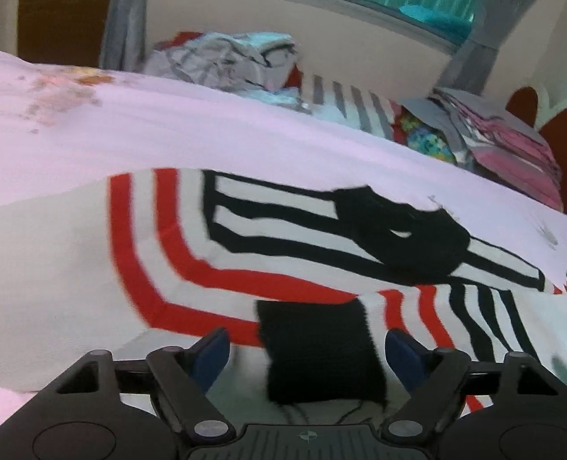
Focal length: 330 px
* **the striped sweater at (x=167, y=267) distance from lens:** 21.0 centimetres.
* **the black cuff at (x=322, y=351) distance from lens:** 18.8 centimetres.
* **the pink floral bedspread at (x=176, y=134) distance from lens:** 34.0 centimetres.
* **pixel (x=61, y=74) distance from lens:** 39.5 centimetres.
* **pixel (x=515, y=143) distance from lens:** 84.8 centimetres.
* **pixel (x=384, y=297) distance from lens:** 22.9 centimetres.
